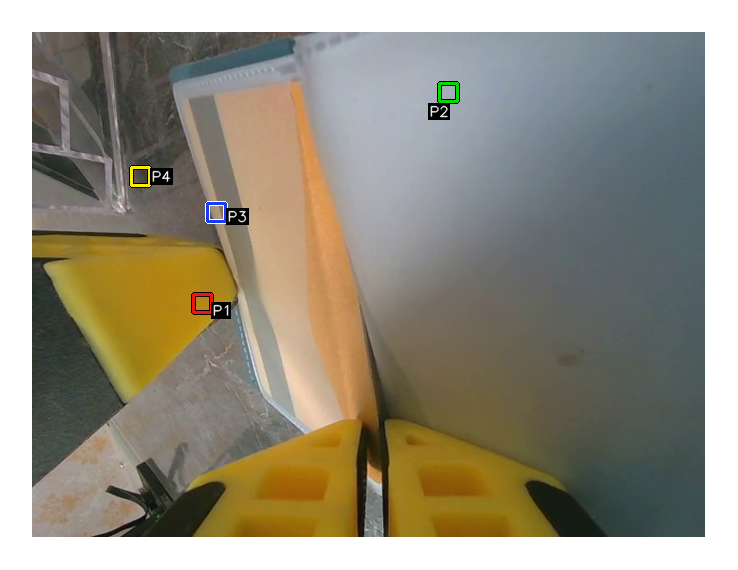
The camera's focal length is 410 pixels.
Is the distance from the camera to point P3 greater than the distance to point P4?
No
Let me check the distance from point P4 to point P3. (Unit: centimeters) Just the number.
9.5
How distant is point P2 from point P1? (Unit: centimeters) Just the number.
8.3
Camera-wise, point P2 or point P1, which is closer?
point P2
